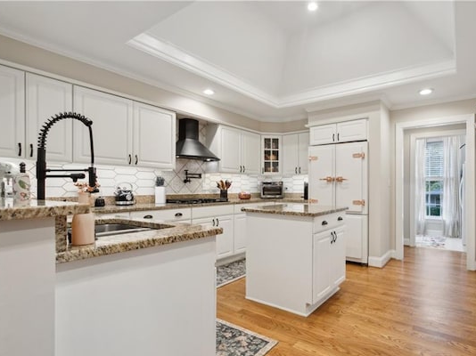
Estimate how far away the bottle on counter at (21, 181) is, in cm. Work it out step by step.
Opposite edges: (21, 162), (21, 205)
True size ≈ 15.1 cm
Apparent size = 205 - 162 = 43 px
Focal length ≈ 280 px
Distance = focal length * true size / apparent size = 280 * 15.1 / 43 = 98.3 cm
